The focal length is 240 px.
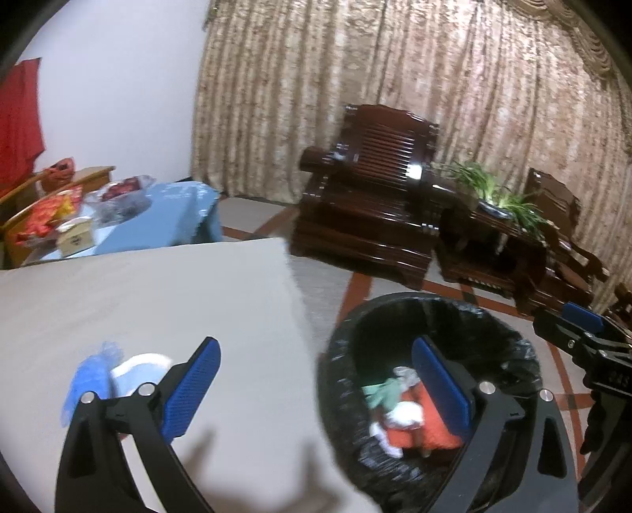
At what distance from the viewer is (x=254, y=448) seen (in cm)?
18.9

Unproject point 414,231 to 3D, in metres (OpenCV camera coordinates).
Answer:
(0.506, -0.195, 1.162)

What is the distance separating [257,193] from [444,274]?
1765 mm

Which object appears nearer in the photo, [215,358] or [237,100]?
[215,358]

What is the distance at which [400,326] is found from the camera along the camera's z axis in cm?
37.9

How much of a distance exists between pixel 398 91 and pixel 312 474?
2050mm

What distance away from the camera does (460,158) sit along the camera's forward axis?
4.786 ft

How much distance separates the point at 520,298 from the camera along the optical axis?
1243 mm

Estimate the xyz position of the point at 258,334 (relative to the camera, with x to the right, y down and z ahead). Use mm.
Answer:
(-80, 90, 320)

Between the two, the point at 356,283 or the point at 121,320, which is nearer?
the point at 121,320

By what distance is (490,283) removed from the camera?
4.421 ft

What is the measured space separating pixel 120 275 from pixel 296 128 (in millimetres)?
1909

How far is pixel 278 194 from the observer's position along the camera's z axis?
216.2cm

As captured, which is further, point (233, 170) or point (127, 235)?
point (233, 170)

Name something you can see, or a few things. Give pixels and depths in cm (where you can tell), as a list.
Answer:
- beige-covered table (158, 300): 33.3 cm
- dark wooden armchair (371, 190): 162.9 cm
- blue-covered table (158, 213): 60.7 cm
- green plant (498, 197): 118.9 cm
- blue crumpled wrapper (89, 375)
- black-lined trash bin (340, 379): 23.5 cm

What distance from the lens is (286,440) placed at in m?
0.20

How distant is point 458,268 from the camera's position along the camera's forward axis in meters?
1.36

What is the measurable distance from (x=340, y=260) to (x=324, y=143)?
1.06 metres
